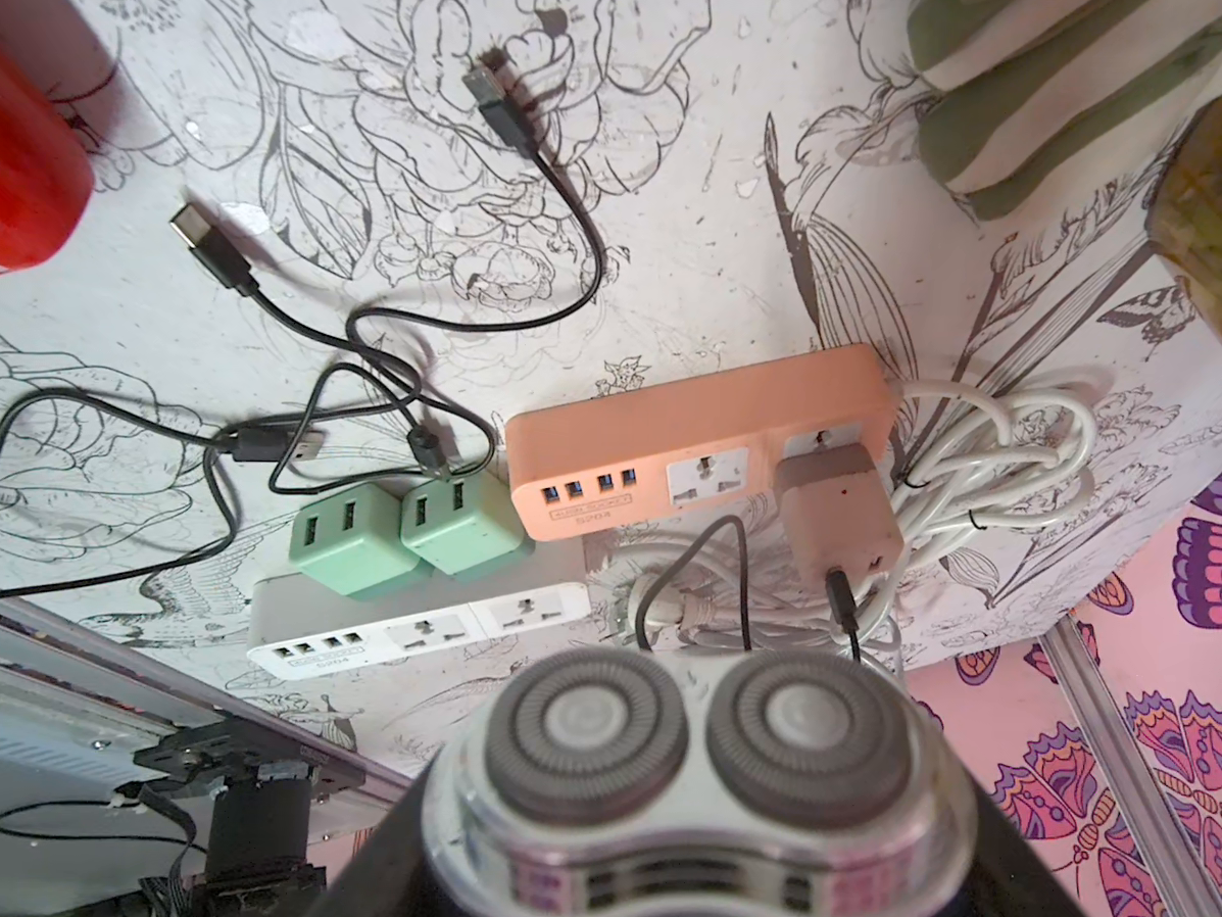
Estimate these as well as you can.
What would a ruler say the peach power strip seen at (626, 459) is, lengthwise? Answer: around 15.4 cm
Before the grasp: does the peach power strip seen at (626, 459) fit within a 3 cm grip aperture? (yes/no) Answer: no
